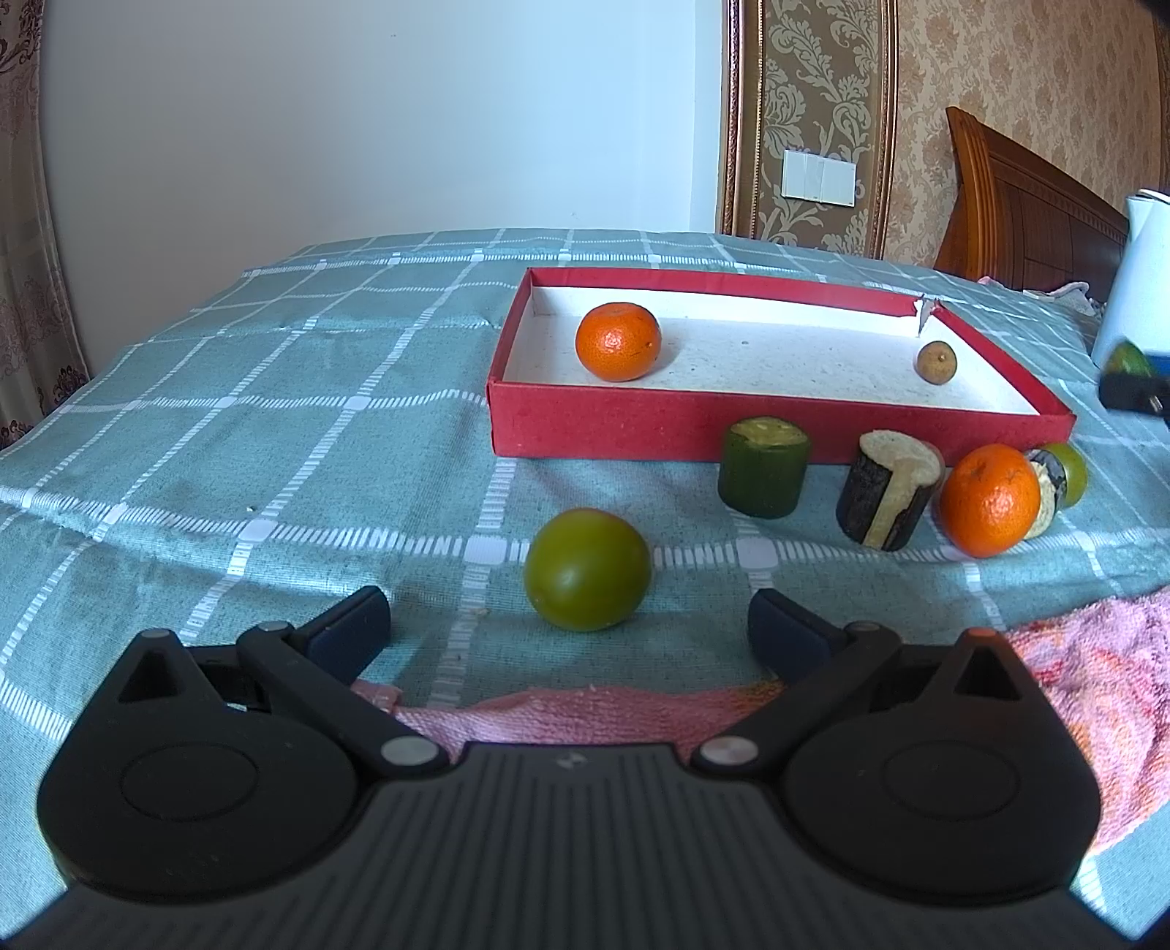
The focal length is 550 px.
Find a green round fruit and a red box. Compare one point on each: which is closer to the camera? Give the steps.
Green round fruit: pixel (586, 568), depth: about 13.6 cm
Red box: pixel (823, 357), depth: about 32.1 cm
Compare the depths: 13.6 < 32.1
Answer: green round fruit
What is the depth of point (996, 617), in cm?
14.3
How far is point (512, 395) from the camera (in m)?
0.203
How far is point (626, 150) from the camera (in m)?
0.829
